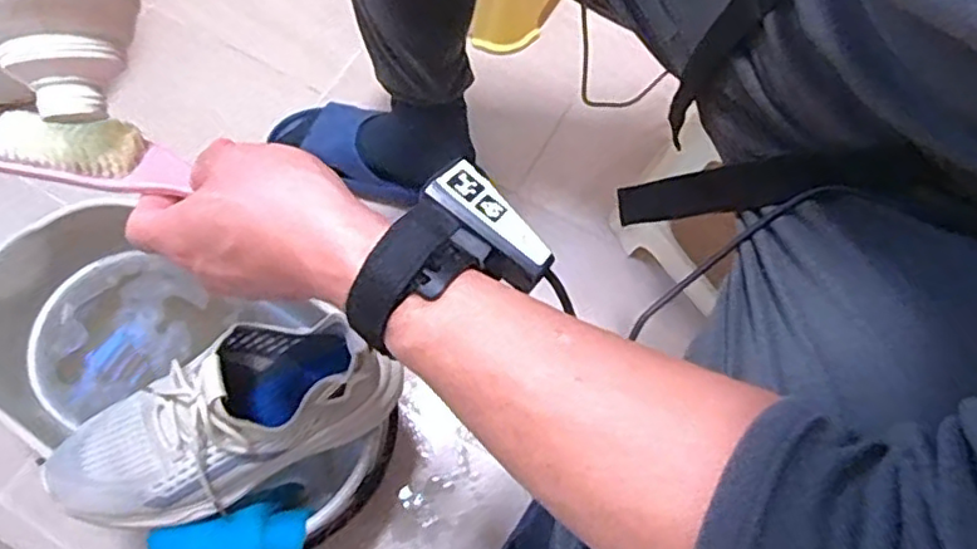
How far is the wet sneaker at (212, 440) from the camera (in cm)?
56.8
